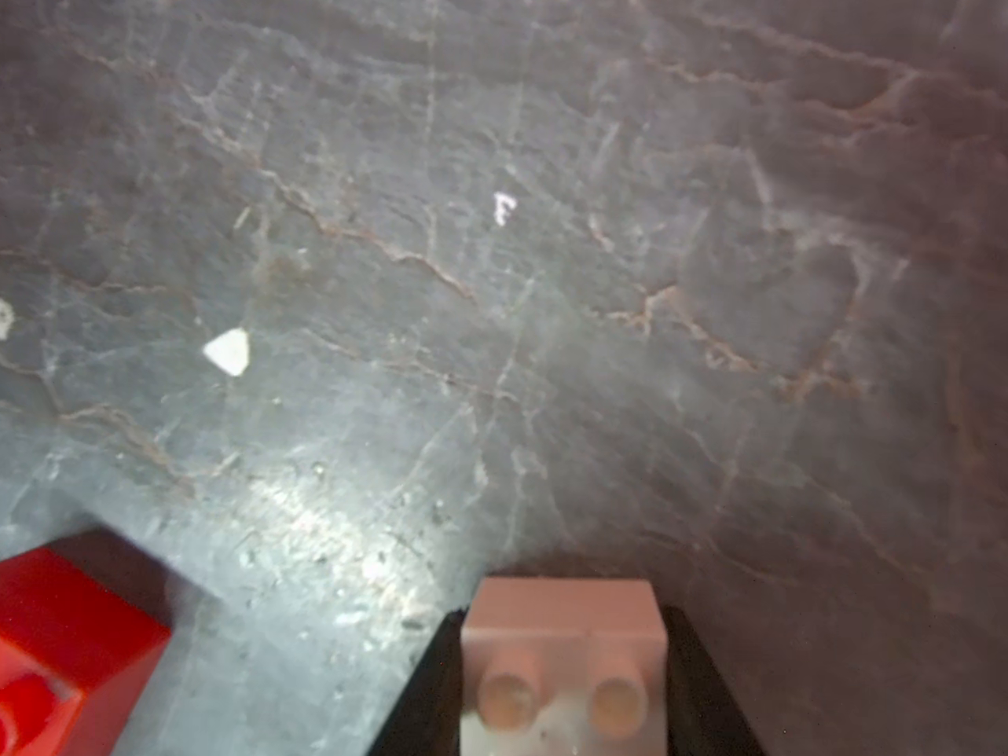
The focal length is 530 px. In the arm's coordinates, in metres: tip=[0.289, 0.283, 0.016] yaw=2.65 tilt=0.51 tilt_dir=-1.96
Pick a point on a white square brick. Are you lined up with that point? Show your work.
White square brick: at (562, 668)
Going straight down, the gripper lands at: (553, 647)
Error right in the picture ≈ 0.003 m
Error up in the picture ≈ 0.004 m
Picture right, in the arm's axes = (cos(yaw), sin(yaw)) = (cos(2.65), sin(2.65)) = (-0.882, 0.472)
Picture up, in the arm's axes = (-sin(yaw), cos(yaw)) = (-0.472, -0.882)
Move = error right * picture right + error up * picture up = 0.003 * (-0.882, 0.472) + 0.004 * (-0.472, -0.882) = (-0.005, -0.002) m
Target = tip + move = (0.289, 0.283) + (-0.005, -0.002) = (0.284, 0.281) m
Distance to move = sqrt((-0.005)^2 + (-0.002)^2) = 0.005 m
Lined up (within 0.02 m)? 0.005 < 0.02, so yes
